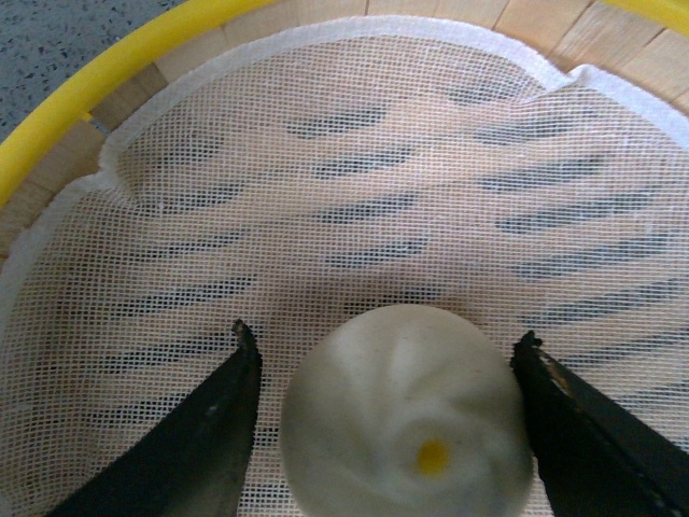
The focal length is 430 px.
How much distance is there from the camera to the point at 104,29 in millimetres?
159

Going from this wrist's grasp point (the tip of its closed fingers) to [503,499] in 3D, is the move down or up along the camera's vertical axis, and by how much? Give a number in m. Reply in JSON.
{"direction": "down", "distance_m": 0.022}

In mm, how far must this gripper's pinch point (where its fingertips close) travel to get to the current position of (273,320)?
32

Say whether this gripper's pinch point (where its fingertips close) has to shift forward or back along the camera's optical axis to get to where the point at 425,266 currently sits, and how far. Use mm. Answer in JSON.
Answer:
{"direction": "forward", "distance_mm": 19}

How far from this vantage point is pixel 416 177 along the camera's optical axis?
12.3 cm

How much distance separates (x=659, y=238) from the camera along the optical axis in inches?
4.77

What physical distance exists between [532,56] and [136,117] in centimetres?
10.3

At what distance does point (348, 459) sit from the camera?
7.8 centimetres

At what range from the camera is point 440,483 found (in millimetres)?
76

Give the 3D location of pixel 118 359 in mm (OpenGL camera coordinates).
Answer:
(-58, -24, -111)

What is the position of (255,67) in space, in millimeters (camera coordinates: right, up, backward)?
(-22, 50, -109)

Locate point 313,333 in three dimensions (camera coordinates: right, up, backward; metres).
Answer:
(-0.008, -0.018, -0.116)

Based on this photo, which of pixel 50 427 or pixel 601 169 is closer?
pixel 50 427

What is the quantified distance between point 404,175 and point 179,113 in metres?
0.062

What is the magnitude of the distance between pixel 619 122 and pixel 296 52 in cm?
9.0

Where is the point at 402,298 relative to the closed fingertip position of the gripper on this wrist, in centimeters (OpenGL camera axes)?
(0.7, 1.2, -1.7)

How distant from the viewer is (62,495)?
0.103 m

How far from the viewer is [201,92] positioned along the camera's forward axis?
10.7cm

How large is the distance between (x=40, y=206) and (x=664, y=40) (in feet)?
0.484

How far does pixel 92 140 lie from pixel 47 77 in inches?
3.53

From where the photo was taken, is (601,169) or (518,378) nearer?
(518,378)

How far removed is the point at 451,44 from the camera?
11.4 cm

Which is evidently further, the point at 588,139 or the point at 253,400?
the point at 588,139

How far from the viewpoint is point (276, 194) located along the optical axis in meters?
0.121

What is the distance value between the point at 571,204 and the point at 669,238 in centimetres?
2.9
